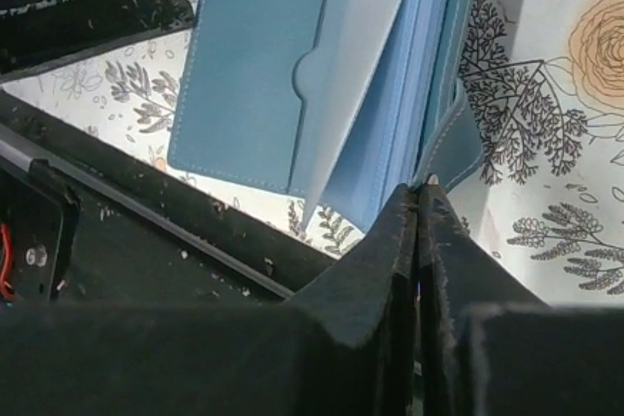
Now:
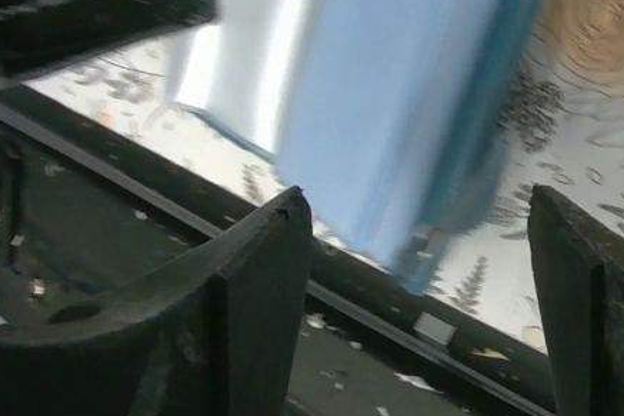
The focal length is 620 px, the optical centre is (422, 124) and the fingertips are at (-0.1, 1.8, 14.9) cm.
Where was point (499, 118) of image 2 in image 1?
[529, 144]
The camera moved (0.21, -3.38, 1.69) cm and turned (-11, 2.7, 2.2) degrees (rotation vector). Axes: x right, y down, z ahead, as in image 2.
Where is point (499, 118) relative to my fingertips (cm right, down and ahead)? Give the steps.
In image 1: (529, 144)
Lens distortion: small
Corrected for the turn = (529, 144) rotated by (11, -2.7, -2.2) degrees = (499, 21)
Shift in y = 21 - 118 = -97 px
Pixels from centre = 21 - 124 = -103 px
Depth = (focal length * move down - pixels from centre * move ahead) / shift = (620 * (-3.38) - (-103) * 1.69) / (-97) = (-2095.6 - (-174.07)) / (-97) = -1921.53 / (-97) = 19.8 cm
Right of the camera = (x - centre x) * depth / focal length = (499 - 422) * 19.8 / 620 = 2.5 cm
Down from the camera = (y - centre y) * depth / focal length = (118 - 124) * 19.8 / 620 = -0.2 cm
From the fingertips = (right, down, depth) - fingertips = (2.5, -0.2, 19.8) - (-0.1, 1.8, 14.9) = (2.6, -2.0, 4.9) cm
Between the fingers? no
